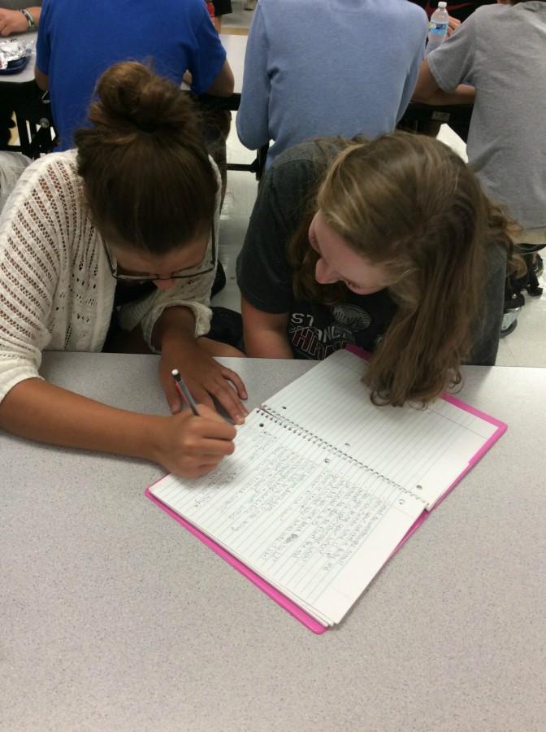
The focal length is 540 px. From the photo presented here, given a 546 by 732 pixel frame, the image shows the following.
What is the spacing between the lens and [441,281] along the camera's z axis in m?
0.79

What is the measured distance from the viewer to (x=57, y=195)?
0.84 m

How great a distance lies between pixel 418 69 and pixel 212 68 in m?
0.62

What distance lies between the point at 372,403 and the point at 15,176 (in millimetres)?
945

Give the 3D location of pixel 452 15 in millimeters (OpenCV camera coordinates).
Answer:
(1059, -2073, 3195)

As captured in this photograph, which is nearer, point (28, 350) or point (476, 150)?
point (28, 350)

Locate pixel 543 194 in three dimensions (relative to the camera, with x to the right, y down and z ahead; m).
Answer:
(0.80, -0.51, 1.60)

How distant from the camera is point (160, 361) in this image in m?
0.93

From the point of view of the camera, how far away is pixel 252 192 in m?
2.82

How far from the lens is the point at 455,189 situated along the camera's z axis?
729 millimetres

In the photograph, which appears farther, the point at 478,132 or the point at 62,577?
the point at 478,132

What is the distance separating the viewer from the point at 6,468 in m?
0.73

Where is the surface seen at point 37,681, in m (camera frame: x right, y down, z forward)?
(-0.23, 0.31, 0.54)

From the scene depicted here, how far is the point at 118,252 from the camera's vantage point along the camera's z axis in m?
0.82

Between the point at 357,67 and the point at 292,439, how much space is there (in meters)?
1.06

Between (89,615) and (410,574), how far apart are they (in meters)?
0.38

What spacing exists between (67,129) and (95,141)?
3.12ft

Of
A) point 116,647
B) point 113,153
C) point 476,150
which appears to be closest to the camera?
point 116,647

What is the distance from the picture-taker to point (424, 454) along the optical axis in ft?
2.64

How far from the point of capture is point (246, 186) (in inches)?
113

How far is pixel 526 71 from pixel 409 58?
1.15ft

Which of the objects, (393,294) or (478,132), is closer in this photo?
(393,294)

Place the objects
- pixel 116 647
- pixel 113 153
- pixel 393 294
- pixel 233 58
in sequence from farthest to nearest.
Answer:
pixel 233 58 → pixel 393 294 → pixel 113 153 → pixel 116 647
